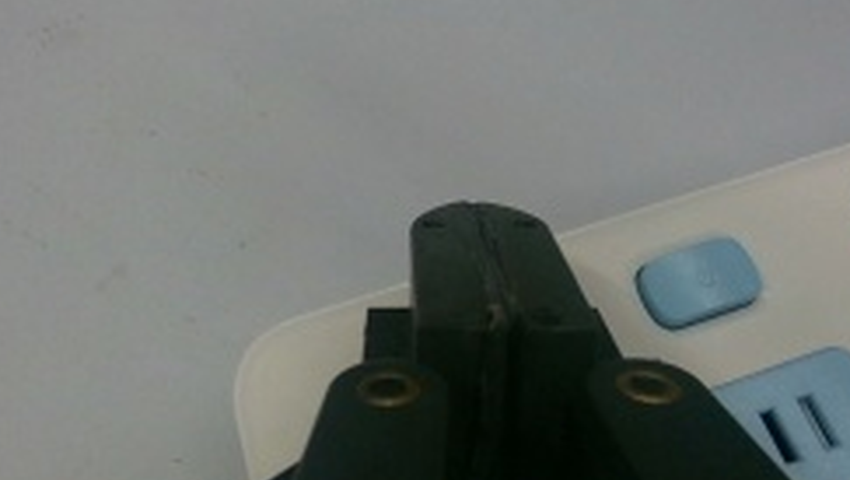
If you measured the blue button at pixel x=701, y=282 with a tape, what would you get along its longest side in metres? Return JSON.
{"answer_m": 0.018}

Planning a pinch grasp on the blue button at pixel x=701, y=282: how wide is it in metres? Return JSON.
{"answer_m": 0.011}

